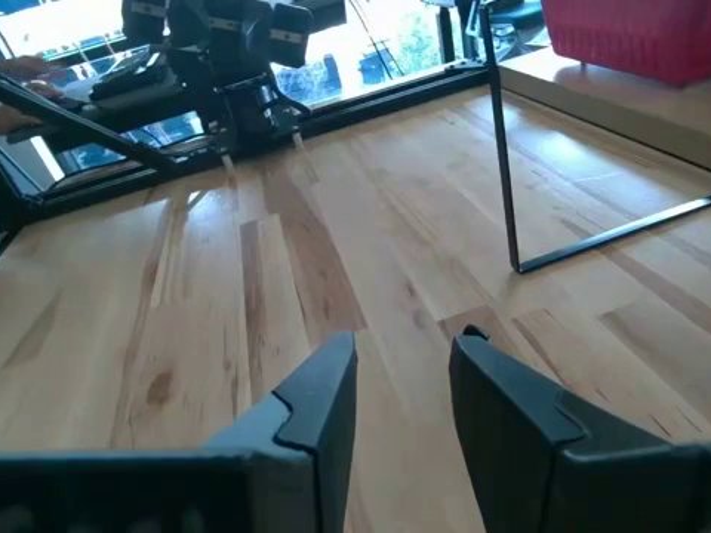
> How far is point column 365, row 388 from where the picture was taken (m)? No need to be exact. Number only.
0.30
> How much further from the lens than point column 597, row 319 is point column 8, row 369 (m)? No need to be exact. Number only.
0.10
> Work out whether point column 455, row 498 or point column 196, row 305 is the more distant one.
point column 196, row 305
